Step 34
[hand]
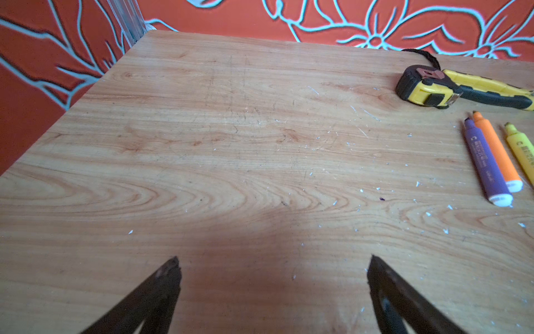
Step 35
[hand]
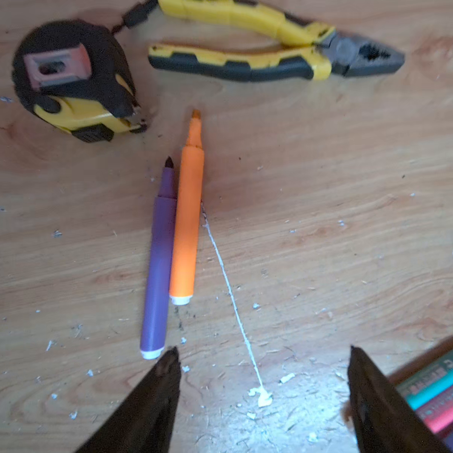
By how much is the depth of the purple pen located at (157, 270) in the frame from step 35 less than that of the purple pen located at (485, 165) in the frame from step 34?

1.6 inches

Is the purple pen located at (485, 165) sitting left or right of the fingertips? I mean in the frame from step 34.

Right

